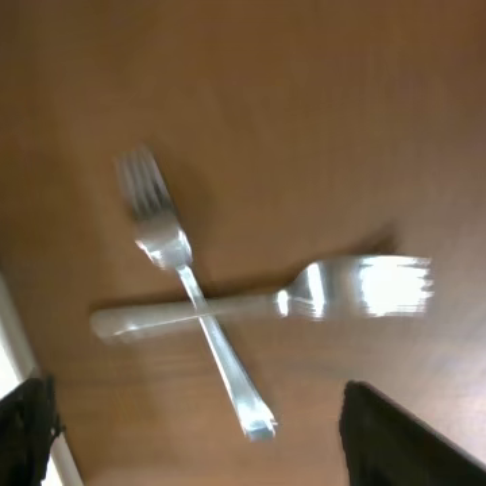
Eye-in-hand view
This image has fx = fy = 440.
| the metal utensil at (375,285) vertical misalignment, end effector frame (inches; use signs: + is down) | 1.9 |
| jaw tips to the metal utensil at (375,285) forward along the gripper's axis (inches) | 5.3 |
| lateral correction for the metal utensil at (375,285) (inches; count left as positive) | -3.9 |
